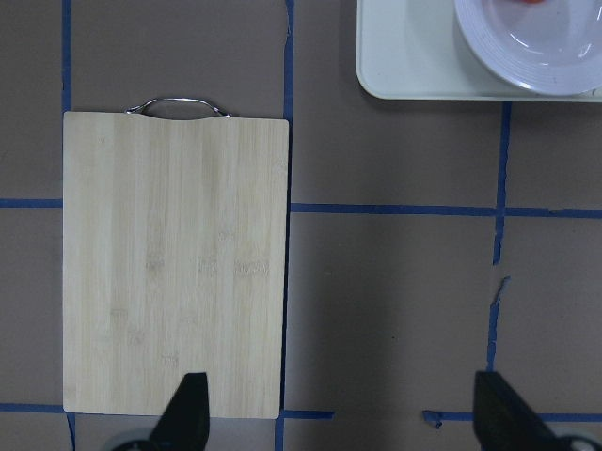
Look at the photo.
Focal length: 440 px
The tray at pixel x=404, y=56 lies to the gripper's right.
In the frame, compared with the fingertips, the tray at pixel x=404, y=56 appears higher.
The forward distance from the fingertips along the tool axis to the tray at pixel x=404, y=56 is 33.5 centimetres.
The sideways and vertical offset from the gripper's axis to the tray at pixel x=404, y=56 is 9.4 centimetres right and 20.5 centimetres up.
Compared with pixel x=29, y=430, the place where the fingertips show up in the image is higher.
